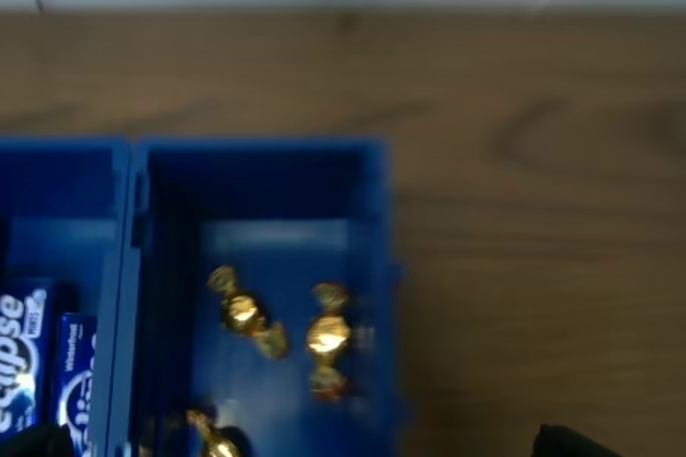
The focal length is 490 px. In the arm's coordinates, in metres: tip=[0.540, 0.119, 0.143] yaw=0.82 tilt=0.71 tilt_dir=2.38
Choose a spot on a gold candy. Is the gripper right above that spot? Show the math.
Gold candy: pixel (241, 307)
Spot straight below the gripper: (305, 400)
Gap right in the image ~ -0.034 m
Gap up in the image ~ 0.045 m
Image right, in the arm's axes = (cos(yaw), sin(yaw)) = (cos(0.82), sin(0.82)) = (0.682, 0.731)
Image up, in the arm's axes = (-sin(yaw), cos(yaw)) = (-0.731, 0.682)
Move = gap right * image right + gap up * image up = -0.034 * (0.682, 0.731) + 0.045 * (-0.731, 0.682) = (-0.056, 0.006) m
Target = tip + move = (0.540, 0.119) + (-0.056, 0.006) = (0.484, 0.125) m
Length of the move = sqrt((-0.056)**2 + 0.006**2) = 0.056 m
Lined up (within 0.02 m)? 0.056 >= 0.02, so no
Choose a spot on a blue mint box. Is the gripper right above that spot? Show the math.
Blue mint box: pixel (74, 366)
Spot straight below the gripper: (305, 400)
Gap right in the image ~ -0.103 m
Gap up in the image ~ 0.013 m
Image right, in the arm's axes = (cos(yaw), sin(yaw)) = (cos(0.82), sin(0.82)) = (0.682, 0.731)
Image up, in the arm's axes = (-sin(yaw), cos(yaw)) = (-0.731, 0.682)
Move = gap right * image right + gap up * image up = -0.103 * (0.682, 0.731) + 0.013 * (-0.731, 0.682) = (-0.080, -0.066) m
Target = tip + move = (0.540, 0.119) + (-0.080, -0.066) = (0.460, 0.053) m
Length of the move = sqrt((-0.080)**2 + (-0.066)**2) = 0.104 m
Lined up (within 0.02 m)? 0.104 >= 0.02, so no
